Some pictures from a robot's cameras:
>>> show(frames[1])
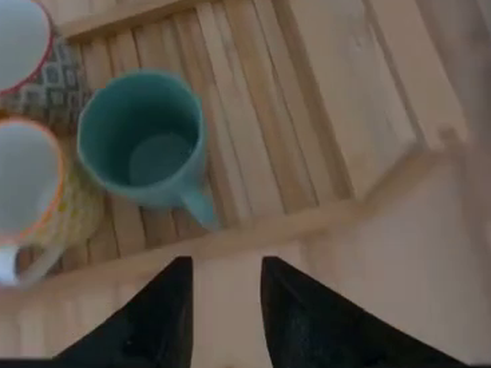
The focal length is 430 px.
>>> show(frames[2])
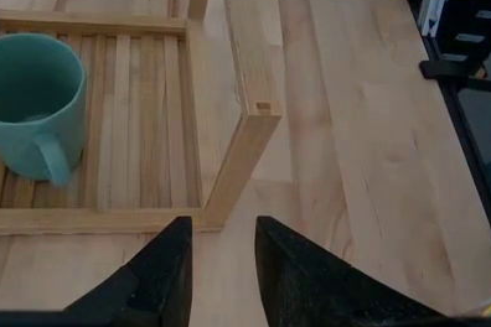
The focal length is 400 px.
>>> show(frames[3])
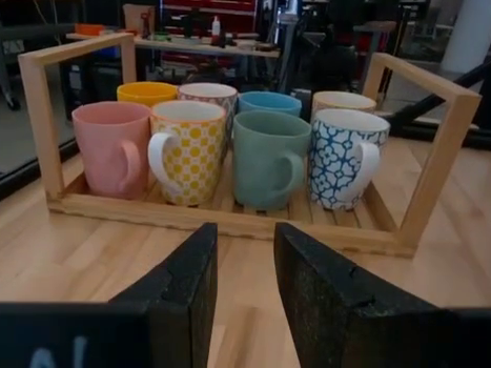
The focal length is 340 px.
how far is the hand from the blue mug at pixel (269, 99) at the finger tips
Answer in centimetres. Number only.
41.9
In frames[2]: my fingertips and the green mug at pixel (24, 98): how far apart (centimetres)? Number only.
30.2
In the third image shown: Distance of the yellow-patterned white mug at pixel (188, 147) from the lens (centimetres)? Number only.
35.8
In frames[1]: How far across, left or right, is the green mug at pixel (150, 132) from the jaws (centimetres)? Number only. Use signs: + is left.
5.0
